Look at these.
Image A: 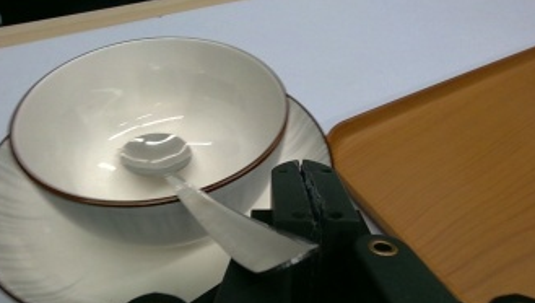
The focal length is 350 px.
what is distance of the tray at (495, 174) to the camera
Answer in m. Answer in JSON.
{"value_m": 0.233}

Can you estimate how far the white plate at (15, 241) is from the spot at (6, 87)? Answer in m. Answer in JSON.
{"value_m": 0.180}

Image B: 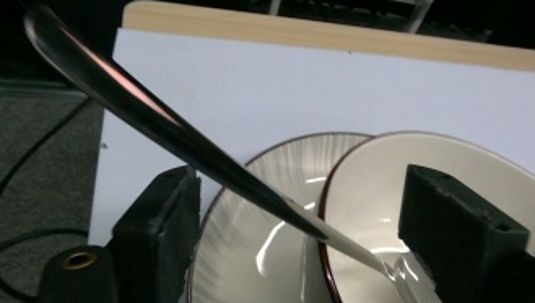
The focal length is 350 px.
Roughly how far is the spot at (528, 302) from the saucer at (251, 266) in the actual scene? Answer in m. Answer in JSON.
{"value_m": 0.108}

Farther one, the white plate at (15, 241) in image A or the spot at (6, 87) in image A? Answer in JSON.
{"value": "spot at (6, 87) in image A"}

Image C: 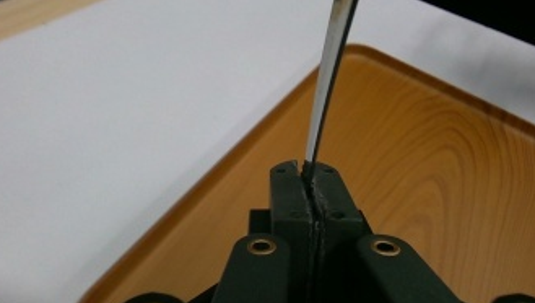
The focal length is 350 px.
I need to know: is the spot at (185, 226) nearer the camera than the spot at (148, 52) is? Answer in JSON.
{"value": true}

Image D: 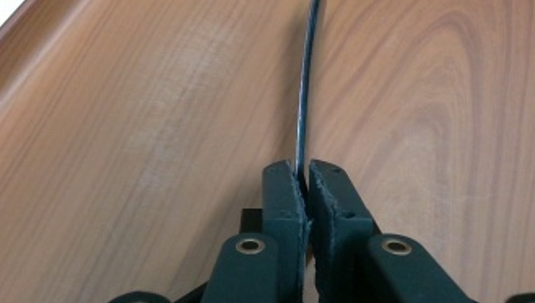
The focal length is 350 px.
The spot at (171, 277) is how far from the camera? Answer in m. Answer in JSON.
{"value_m": 0.105}

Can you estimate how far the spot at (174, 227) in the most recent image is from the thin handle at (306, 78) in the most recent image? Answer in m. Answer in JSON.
{"value_m": 0.070}

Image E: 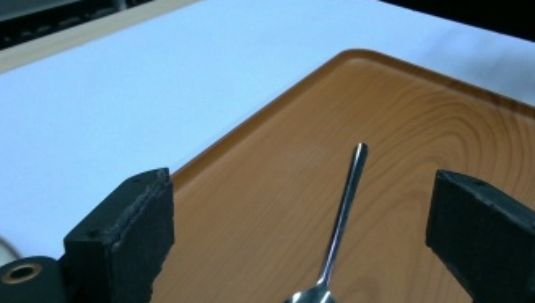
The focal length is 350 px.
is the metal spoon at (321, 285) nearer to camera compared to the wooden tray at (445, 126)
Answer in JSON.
{"value": true}

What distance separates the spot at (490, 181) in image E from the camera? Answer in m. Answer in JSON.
{"value_m": 0.272}

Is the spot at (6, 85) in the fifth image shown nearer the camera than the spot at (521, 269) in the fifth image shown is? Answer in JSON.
{"value": false}

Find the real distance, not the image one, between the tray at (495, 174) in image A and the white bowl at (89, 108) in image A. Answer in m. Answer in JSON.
{"value_m": 0.251}

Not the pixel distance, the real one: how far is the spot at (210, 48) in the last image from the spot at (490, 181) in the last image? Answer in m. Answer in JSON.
{"value_m": 0.317}

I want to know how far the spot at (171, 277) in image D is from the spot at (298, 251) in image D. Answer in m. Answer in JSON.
{"value_m": 0.050}

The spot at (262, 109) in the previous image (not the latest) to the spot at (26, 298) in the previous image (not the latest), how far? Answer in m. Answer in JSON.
{"value_m": 0.093}

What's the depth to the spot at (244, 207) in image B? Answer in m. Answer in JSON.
{"value_m": 0.160}

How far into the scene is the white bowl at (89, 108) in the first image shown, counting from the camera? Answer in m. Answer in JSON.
{"value_m": 0.180}

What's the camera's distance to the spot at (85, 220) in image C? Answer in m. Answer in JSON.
{"value_m": 0.225}

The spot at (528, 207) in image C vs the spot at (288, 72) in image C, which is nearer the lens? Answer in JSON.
{"value": "spot at (528, 207) in image C"}

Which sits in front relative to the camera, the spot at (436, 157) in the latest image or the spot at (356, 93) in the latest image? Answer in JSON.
{"value": "spot at (436, 157) in the latest image"}

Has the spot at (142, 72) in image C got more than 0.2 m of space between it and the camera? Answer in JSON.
{"value": true}

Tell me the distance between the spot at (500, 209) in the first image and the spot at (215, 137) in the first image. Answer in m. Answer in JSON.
{"value_m": 0.177}

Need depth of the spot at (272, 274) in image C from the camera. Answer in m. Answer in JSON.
{"value_m": 0.063}

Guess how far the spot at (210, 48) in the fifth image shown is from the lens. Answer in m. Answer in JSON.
{"value_m": 0.420}

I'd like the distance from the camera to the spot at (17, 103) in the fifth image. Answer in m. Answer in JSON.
{"value_m": 0.320}

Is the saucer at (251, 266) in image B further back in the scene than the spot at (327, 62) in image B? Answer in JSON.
{"value": false}

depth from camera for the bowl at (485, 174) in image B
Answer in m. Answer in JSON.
{"value_m": 0.148}

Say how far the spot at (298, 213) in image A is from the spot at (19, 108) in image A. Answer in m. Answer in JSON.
{"value_m": 0.136}

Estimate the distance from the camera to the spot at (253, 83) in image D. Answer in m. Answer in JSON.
{"value_m": 0.132}

